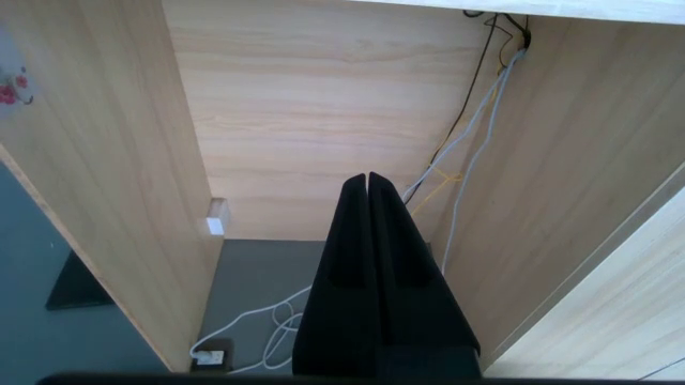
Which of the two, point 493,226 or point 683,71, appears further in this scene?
point 493,226

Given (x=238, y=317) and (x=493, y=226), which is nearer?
(x=493, y=226)

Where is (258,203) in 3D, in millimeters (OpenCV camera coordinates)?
(-235, 2, 1095)

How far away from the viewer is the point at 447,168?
0.988m

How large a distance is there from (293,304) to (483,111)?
29.37 inches

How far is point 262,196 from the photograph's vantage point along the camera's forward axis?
3.521 ft

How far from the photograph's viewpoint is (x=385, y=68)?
0.802 m

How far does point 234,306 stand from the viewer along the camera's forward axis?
3.463 ft

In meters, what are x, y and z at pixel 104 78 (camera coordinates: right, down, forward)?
(-0.353, -0.192, 0.550)

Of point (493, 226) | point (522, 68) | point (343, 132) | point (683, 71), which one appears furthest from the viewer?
point (343, 132)

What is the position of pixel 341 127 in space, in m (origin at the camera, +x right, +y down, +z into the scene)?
(0.017, -0.192, 0.909)

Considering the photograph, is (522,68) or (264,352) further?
(264,352)

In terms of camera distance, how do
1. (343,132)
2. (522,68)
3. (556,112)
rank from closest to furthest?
(556,112) → (522,68) → (343,132)

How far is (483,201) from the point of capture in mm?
867

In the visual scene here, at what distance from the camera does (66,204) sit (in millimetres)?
488

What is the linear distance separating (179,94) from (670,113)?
85.4 cm

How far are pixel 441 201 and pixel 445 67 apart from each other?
41.5 centimetres

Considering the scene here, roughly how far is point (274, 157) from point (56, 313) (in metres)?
0.722

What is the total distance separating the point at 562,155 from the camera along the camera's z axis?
0.609 meters

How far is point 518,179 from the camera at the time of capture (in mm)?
729

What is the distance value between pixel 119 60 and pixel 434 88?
0.634 metres

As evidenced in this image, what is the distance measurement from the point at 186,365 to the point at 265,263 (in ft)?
1.139

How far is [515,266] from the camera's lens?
0.731 m
